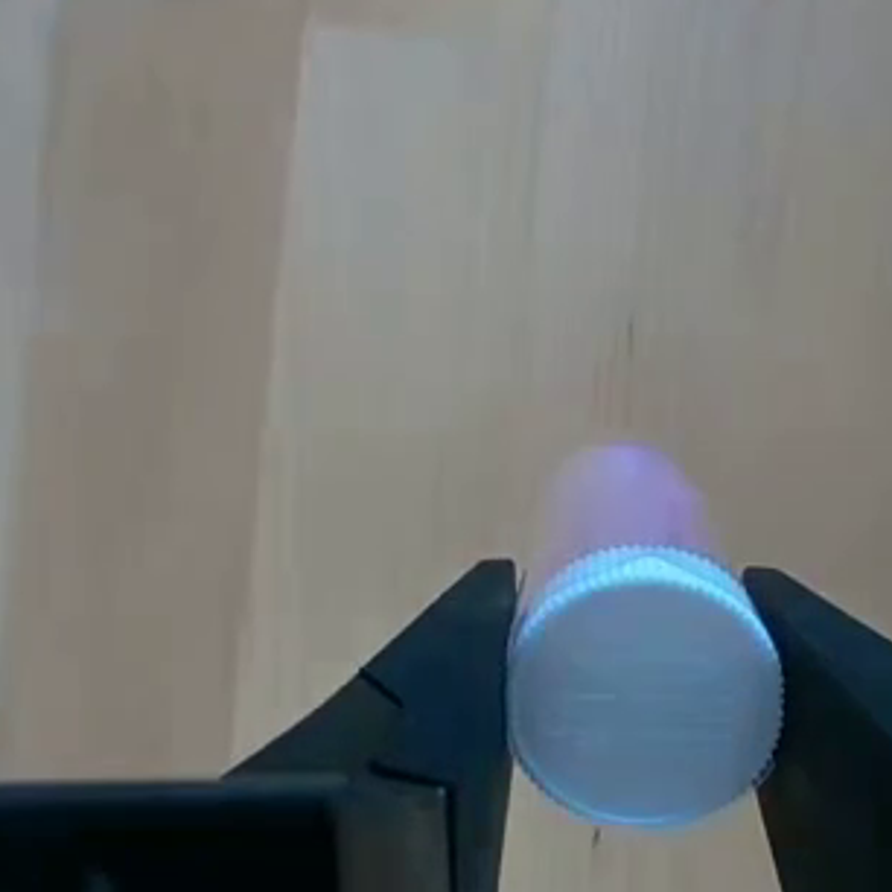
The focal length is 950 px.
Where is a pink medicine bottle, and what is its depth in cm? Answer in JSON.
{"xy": [639, 680], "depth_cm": 8.7}
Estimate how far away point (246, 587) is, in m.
0.19
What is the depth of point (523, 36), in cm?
17.8
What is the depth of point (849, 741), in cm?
7.2
